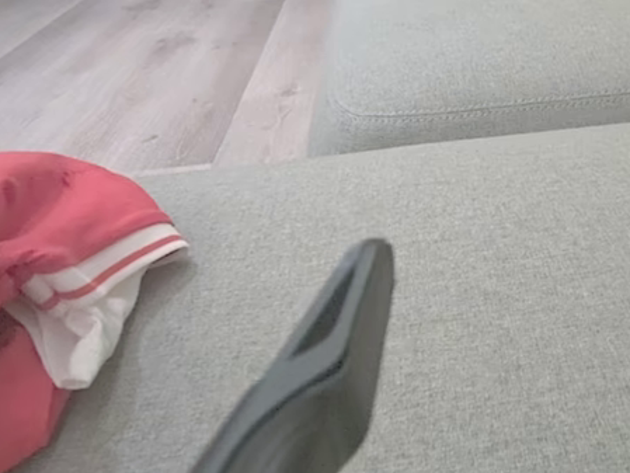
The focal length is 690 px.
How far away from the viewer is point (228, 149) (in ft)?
4.690

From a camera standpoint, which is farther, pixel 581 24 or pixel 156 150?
pixel 156 150

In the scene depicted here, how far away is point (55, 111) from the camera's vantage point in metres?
1.757

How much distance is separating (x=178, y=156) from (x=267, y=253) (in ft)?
3.621

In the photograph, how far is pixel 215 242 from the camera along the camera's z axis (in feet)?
1.303

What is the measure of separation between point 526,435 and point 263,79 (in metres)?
1.616

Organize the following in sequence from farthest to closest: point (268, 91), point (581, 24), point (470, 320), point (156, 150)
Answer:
1. point (268, 91)
2. point (156, 150)
3. point (581, 24)
4. point (470, 320)

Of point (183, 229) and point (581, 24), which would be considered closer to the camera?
point (183, 229)

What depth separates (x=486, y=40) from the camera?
26.48 inches

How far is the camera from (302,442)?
0.078 meters

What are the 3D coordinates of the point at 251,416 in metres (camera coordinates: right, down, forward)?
(-0.006, 0.019, 0.080)

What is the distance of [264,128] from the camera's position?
4.933ft

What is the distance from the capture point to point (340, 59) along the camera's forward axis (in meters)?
0.744

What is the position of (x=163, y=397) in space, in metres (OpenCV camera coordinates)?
(-0.056, 0.063, 0.299)

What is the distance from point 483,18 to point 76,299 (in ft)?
1.808

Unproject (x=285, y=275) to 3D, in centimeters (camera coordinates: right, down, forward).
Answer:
(-1.3, 1.9, 35.3)

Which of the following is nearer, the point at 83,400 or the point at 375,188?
the point at 83,400

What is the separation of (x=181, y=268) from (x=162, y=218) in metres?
0.027

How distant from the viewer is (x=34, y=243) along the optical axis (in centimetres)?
30.0

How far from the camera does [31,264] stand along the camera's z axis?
0.948 feet

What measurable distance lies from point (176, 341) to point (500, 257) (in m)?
0.148

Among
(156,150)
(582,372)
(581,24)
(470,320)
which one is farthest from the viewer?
(156,150)

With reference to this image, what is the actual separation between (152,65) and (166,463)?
181.9 cm
